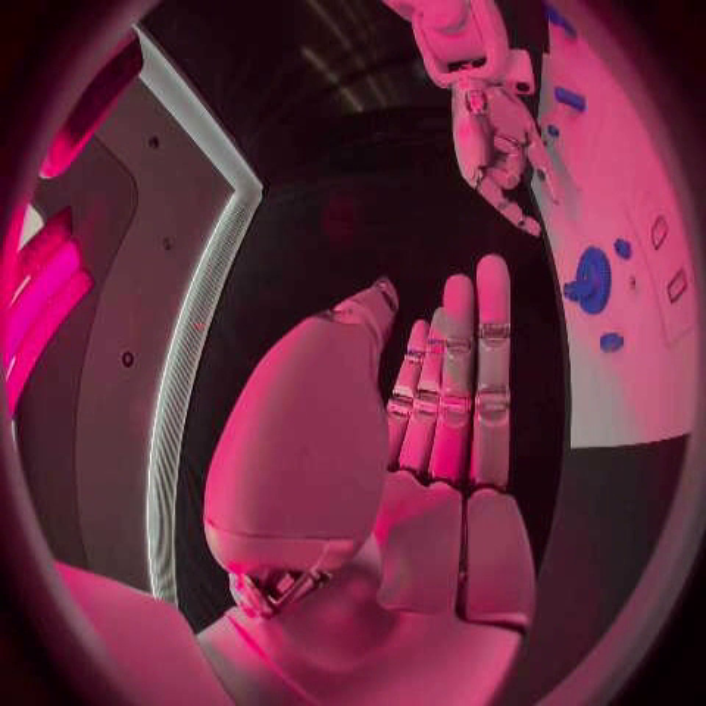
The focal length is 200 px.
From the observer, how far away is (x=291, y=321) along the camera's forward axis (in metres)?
0.91

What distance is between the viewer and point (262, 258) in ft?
3.73

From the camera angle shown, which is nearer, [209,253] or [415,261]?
[415,261]

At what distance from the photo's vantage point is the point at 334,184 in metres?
1.07

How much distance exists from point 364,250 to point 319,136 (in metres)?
1.04

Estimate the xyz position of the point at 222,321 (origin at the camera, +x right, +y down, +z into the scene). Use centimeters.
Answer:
(-87.3, -17.2, 113.4)

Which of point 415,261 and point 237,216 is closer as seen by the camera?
point 415,261

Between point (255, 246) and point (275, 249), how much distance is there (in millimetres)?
248

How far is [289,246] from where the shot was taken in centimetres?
106.4

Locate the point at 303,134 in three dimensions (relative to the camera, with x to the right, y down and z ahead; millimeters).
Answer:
(-390, -1296, 1108)

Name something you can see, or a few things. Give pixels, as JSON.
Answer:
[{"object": "disc", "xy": [592, 281]}, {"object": "board", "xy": [625, 353]}]

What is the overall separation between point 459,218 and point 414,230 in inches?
8.37

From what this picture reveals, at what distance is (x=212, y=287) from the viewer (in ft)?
3.92

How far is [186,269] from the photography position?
104.5cm

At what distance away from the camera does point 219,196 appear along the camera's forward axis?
1190 mm

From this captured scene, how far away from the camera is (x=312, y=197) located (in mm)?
1109

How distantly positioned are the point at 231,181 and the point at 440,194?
1596 millimetres
